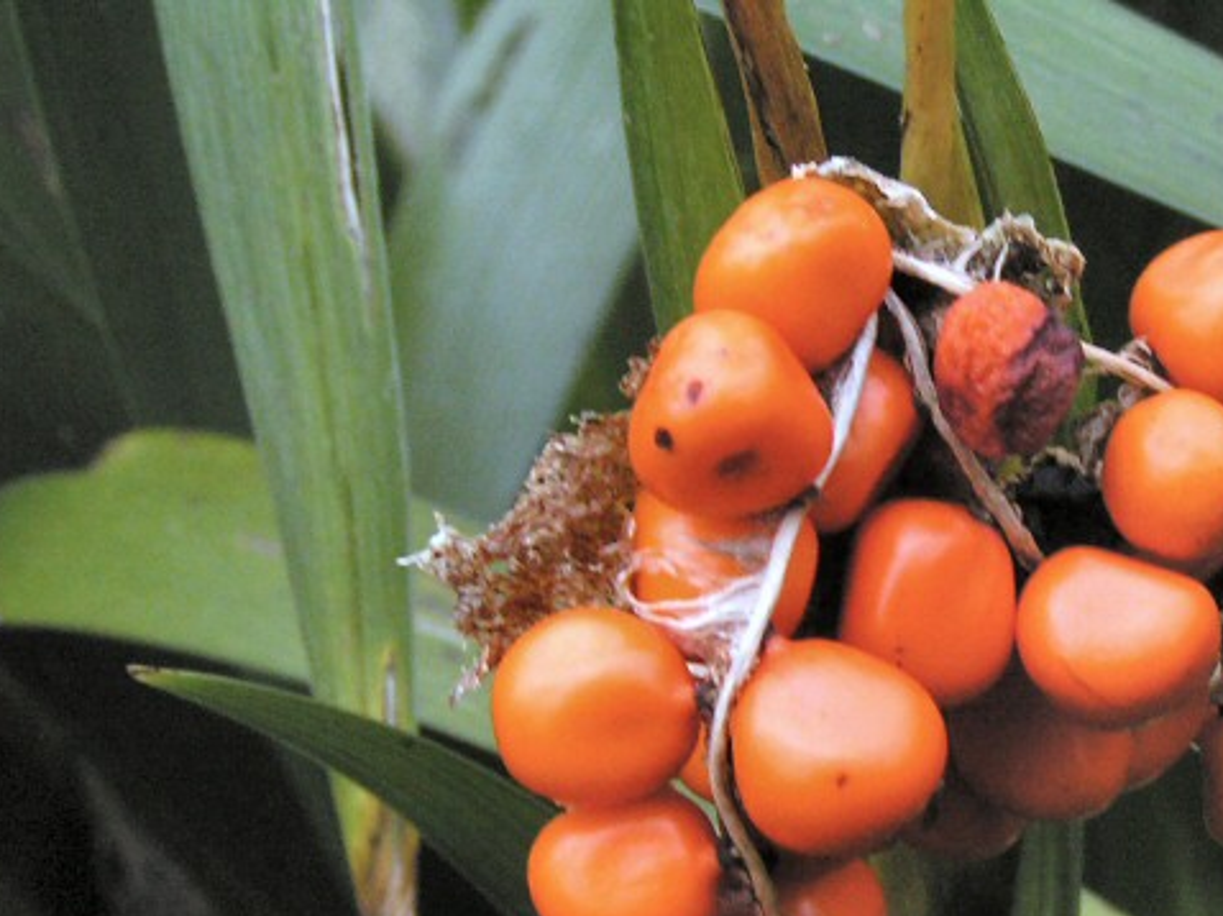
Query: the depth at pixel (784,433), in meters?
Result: 0.111 meters
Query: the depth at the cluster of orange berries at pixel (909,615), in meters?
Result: 0.115 meters
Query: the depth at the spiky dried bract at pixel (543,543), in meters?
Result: 0.123 meters
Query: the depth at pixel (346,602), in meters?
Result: 0.154 meters
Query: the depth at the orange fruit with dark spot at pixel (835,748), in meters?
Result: 0.110 meters
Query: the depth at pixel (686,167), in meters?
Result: 0.140 meters
